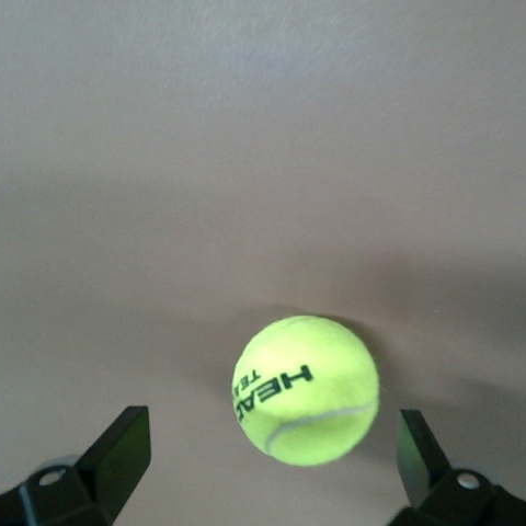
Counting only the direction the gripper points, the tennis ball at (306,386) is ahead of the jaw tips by 1 cm.
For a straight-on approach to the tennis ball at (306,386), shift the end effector 1 cm to the right and 1 cm up.
